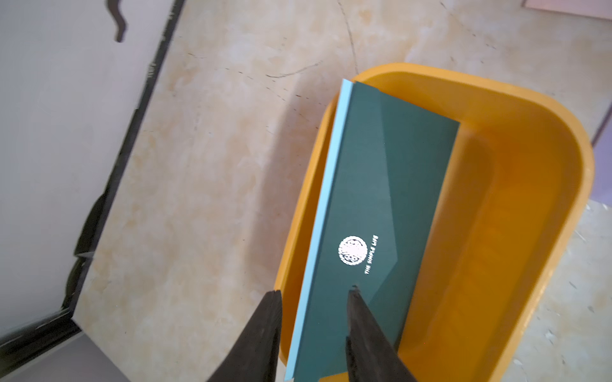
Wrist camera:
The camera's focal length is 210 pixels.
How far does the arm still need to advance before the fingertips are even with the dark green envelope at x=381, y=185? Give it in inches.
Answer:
about 3.0 inches
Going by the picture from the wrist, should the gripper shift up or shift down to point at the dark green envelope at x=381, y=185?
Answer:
up
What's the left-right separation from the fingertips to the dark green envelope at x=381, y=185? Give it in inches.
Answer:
2.1 inches right
